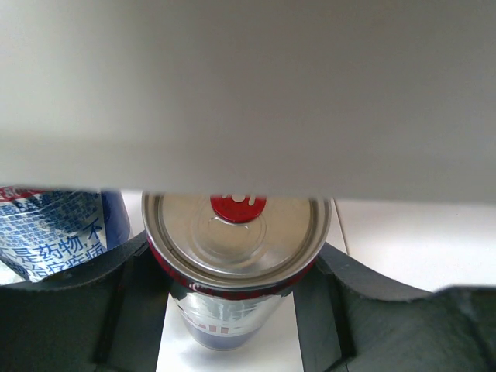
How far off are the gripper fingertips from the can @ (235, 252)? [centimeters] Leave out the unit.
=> 7.1
